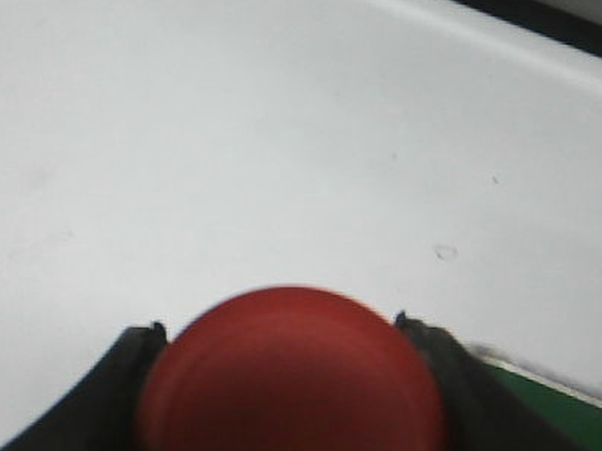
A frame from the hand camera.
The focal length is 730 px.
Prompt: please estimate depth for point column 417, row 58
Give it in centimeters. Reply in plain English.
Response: About 32.5 cm.

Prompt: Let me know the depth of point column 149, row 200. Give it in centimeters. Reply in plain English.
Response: About 29.3 cm.

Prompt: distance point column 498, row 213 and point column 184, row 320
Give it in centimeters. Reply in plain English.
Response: 13.6 cm or so.

